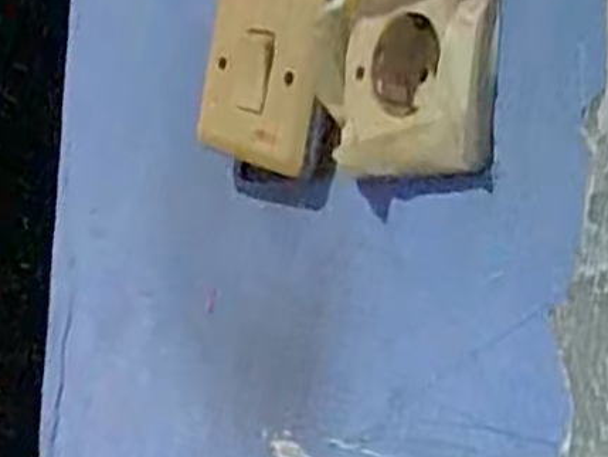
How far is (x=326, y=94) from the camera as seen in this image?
402mm

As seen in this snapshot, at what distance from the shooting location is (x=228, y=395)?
0.499m

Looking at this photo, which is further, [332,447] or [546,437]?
[332,447]

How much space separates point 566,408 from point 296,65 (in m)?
0.179

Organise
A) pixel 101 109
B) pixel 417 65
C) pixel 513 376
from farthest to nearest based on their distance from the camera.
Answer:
pixel 101 109 → pixel 417 65 → pixel 513 376

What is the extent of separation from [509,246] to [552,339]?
1.40 inches

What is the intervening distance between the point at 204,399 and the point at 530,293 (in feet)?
0.772

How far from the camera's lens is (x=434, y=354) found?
366 mm

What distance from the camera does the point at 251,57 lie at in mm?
442

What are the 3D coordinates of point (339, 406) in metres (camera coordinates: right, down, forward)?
(0.014, 0.072, 0.416)

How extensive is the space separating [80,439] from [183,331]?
132mm

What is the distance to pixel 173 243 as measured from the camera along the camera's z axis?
1.828 feet

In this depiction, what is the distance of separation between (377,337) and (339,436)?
48 millimetres

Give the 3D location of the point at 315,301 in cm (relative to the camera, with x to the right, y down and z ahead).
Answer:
(0.5, 3.1, 43.8)

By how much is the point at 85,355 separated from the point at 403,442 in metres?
0.293

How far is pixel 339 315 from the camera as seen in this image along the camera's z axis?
0.417 m

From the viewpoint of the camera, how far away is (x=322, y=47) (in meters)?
0.405

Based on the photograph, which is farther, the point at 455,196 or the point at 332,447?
the point at 332,447

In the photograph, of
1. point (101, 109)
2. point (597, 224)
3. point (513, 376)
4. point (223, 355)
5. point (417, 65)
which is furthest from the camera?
point (101, 109)

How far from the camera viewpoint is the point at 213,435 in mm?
505

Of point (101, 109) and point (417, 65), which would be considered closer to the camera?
point (417, 65)

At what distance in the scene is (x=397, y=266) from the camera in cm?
38.6

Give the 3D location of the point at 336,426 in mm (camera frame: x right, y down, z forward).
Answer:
(13, 80, 416)
